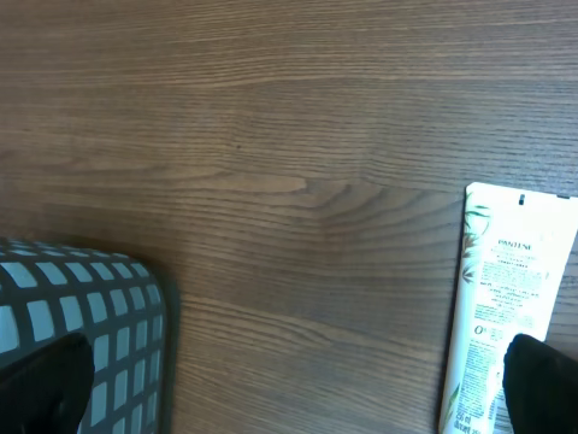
Operator: Horizontal alignment with the tube requires moving which way, left or right?
Robot: right
Operator: The tube: still ahead of the fingertips after they advance 6 cm in the direction they face?
Robot: yes
